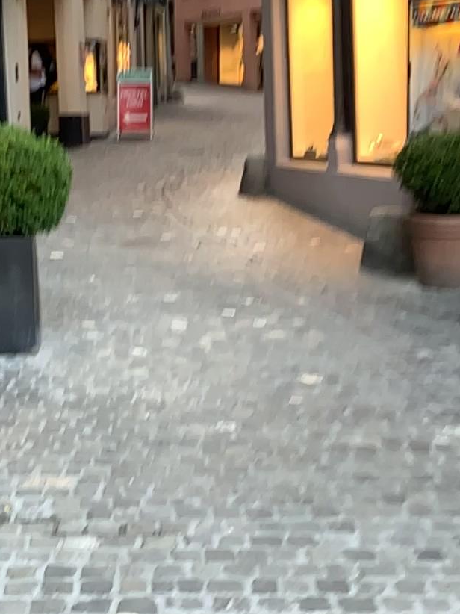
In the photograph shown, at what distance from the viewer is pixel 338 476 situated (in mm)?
4079

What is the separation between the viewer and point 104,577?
3.21m

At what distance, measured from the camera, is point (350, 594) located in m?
3.13

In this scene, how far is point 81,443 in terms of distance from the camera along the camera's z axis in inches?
175

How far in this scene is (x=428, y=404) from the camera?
500 centimetres
